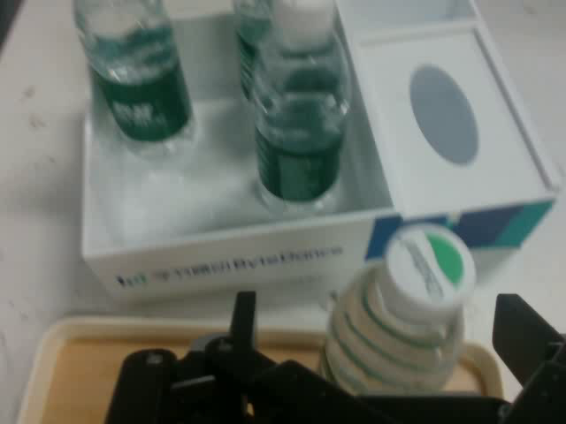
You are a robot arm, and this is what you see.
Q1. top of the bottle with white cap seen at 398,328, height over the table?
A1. It reaches 18.9 cm.

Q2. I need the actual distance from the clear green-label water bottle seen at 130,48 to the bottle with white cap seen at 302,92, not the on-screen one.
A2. Somewhere around 11.9 cm.

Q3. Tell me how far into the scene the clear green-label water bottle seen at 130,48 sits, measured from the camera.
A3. Depth: 33.7 cm.

